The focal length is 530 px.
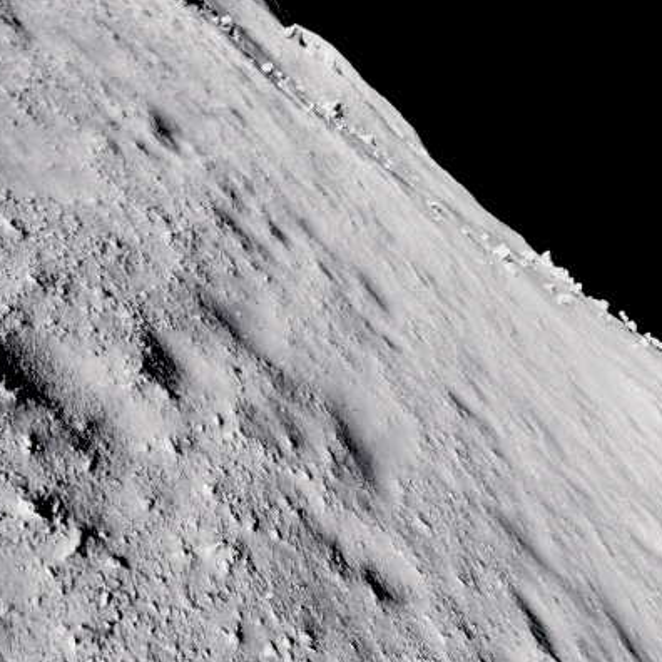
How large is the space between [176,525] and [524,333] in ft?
39.9

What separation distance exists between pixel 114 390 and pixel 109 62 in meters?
7.02

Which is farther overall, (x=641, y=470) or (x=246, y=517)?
(x=641, y=470)

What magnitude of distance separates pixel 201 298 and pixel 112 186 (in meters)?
1.59

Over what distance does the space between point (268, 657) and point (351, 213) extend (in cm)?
987

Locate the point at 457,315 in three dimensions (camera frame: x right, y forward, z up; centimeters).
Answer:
(278, 1134, 36)

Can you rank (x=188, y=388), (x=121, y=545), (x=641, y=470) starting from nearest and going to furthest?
1. (x=121, y=545)
2. (x=188, y=388)
3. (x=641, y=470)

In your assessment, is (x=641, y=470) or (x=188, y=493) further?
(x=641, y=470)

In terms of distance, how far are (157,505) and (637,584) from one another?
7.11m

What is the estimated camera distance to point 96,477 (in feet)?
10.3

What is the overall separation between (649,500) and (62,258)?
11.1m

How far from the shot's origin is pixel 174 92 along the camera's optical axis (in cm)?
976

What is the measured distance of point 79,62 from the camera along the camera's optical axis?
307 inches

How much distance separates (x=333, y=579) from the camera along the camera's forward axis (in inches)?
148

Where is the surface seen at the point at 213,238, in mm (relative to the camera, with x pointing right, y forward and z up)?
(-1322, 6404, 1094)

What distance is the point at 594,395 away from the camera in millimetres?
13475

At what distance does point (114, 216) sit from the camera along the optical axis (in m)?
5.31

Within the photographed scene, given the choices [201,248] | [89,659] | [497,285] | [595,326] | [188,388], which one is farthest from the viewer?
[595,326]

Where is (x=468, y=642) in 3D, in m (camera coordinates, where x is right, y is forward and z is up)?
(1.09, 4.18, -2.42)

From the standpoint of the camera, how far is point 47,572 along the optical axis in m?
2.64

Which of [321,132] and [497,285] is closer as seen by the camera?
[497,285]

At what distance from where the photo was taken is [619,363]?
1782cm

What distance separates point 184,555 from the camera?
3153 mm
